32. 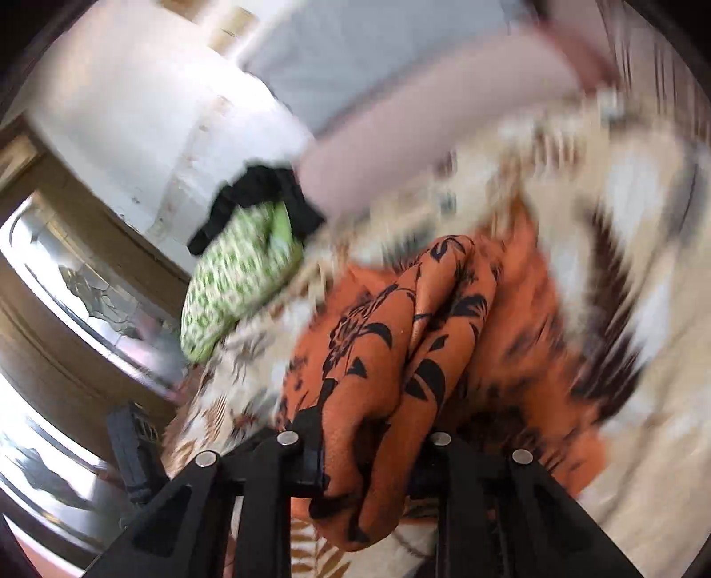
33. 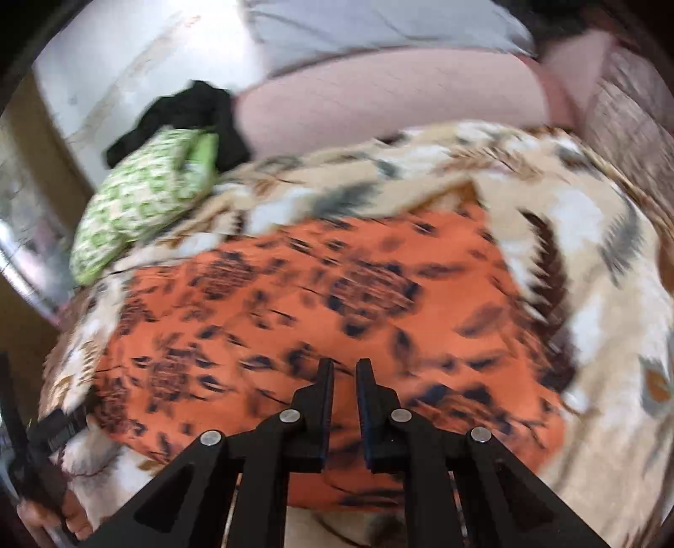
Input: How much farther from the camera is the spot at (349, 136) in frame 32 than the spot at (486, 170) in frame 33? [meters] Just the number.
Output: 0.200
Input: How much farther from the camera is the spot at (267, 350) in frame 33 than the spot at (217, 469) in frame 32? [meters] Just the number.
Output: 0.136
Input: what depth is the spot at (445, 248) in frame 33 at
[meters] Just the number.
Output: 0.204
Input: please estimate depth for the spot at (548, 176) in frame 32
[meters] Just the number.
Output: 0.250
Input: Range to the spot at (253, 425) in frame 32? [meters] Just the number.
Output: 0.379
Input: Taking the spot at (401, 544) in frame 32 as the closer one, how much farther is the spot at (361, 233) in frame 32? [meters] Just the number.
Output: 0.348
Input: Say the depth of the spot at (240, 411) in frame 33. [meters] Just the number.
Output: 0.168
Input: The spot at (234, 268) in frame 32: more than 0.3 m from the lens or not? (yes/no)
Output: yes
